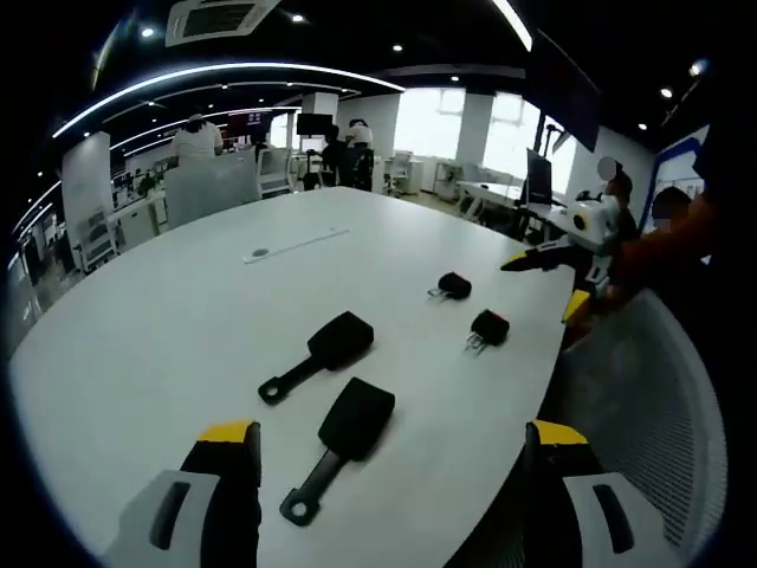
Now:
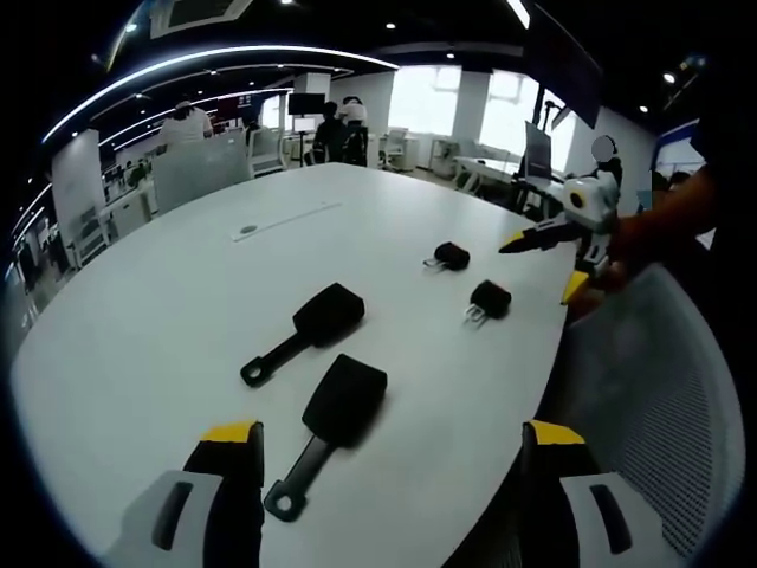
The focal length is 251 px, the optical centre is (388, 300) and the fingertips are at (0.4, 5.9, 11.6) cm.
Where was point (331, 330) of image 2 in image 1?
[343, 355]
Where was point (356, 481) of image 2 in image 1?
[366, 490]
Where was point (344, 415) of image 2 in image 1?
[356, 432]
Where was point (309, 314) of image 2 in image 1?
[322, 339]
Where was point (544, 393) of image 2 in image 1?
[540, 409]
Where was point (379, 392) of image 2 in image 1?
[387, 412]
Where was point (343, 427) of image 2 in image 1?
[354, 442]
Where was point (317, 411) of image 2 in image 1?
[331, 427]
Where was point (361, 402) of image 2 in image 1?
[371, 420]
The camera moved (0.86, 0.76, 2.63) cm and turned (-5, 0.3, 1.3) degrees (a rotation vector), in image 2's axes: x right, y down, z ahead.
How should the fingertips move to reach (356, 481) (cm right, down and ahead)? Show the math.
Same point in image 1: (366, 490)
Lens distortion: too large to triangulate
Estimated depth ≈ 16.1 cm
Right of the camera ≈ -2.5 cm
Down from the camera ≈ 14.3 cm
Offset = (right, down, depth) - fingertips = (-2.5, 14.3, 16.1) - (0.4, 5.9, 11.6) = (-2.9, 8.4, 4.5) cm
Between the fingers? no
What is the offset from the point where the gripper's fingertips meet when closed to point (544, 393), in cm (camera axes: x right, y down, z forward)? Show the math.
Same point in image 1: (540, 409)
Lens distortion: too large to triangulate
Estimated depth ≈ 23.7 cm
Right of the camera ≈ 18.2 cm
Down from the camera ≈ 10.8 cm
Offset = (right, down, depth) - fingertips = (18.2, 10.8, 23.7) - (0.4, 5.9, 11.6) = (17.8, 4.9, 12.1) cm
Between the fingers? no
